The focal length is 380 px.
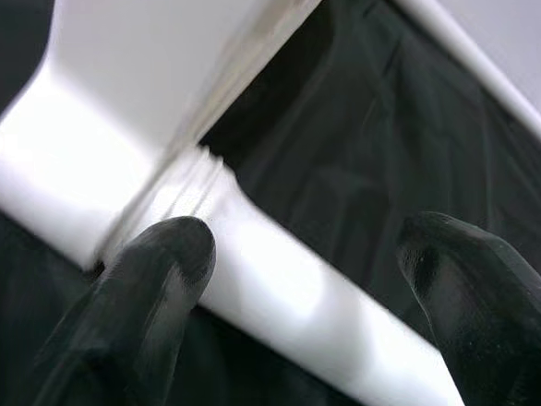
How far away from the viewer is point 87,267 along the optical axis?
10.4 cm

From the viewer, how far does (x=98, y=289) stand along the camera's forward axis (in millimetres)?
64

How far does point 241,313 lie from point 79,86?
0.282 ft

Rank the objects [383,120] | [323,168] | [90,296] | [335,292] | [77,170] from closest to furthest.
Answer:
[90,296] → [77,170] → [335,292] → [323,168] → [383,120]

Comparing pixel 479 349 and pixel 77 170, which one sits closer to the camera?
pixel 479 349

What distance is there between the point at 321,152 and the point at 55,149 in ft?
0.50

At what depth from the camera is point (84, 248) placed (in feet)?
0.34

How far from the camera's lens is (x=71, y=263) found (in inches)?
4.16

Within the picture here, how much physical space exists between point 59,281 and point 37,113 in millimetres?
47

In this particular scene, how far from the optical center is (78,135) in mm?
101

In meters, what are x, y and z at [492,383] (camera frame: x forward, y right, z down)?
(0.062, 0.038, 0.031)

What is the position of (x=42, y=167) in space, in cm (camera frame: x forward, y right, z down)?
(10.1, -6.1, -1.0)

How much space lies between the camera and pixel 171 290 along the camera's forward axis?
0.07 meters

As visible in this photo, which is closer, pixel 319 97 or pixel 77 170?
pixel 77 170

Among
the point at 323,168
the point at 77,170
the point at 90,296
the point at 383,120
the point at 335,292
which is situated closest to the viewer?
the point at 90,296

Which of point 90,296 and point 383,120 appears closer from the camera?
point 90,296

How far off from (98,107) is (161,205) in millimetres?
31

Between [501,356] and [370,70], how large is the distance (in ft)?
0.98

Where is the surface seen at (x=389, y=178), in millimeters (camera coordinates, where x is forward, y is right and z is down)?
(252, 80, -16)

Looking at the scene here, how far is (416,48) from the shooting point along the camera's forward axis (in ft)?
1.34

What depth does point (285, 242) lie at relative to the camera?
13.6 centimetres

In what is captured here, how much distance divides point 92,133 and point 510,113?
51.6 cm

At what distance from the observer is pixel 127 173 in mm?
102
